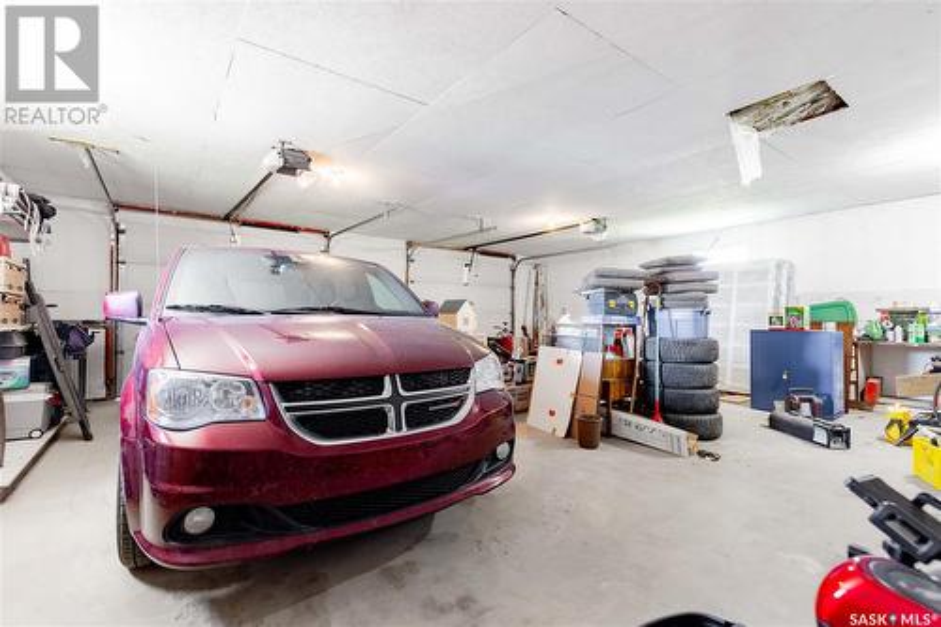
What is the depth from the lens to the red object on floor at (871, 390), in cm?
517.2
